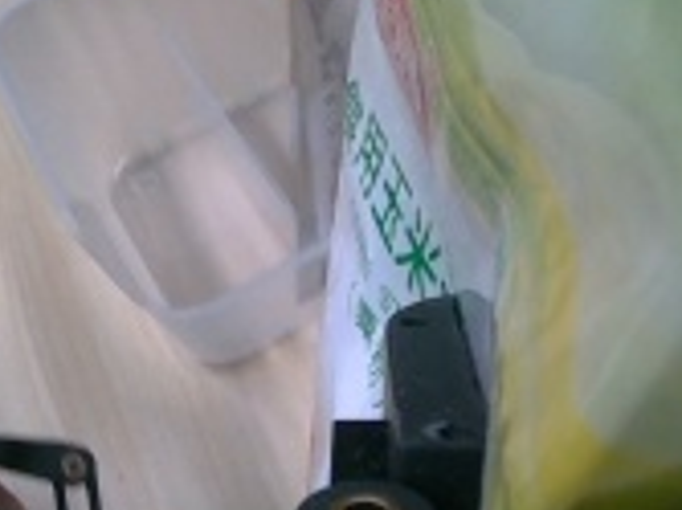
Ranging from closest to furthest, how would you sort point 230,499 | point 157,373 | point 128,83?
1. point 230,499
2. point 157,373
3. point 128,83

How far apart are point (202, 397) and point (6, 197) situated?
5.96 inches

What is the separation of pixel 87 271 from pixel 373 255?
275mm

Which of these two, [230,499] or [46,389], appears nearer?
[230,499]

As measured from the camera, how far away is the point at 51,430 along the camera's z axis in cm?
33.8

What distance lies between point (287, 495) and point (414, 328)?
0.222 metres

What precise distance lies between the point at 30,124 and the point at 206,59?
0.330 ft

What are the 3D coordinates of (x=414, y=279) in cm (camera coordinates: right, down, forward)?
(1.0, 0.3, 11.8)

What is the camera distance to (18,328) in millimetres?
369

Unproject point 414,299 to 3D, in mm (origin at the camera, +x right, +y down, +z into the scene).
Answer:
(10, 6, 114)

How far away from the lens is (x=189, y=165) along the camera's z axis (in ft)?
1.338

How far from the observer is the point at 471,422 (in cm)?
8.1

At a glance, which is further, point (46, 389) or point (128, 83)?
point (128, 83)

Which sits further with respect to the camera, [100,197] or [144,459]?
[100,197]

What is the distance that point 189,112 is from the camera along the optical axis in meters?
0.413

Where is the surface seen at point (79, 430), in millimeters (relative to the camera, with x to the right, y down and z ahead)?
(-99, 67, 336)

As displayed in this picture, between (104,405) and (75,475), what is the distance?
0.124m

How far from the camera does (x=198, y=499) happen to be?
311 millimetres

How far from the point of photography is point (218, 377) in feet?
1.115

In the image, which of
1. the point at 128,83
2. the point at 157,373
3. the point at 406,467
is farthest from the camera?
the point at 128,83

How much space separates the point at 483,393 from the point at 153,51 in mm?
330

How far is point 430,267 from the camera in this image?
11.2cm

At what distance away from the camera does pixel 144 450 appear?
0.327 m
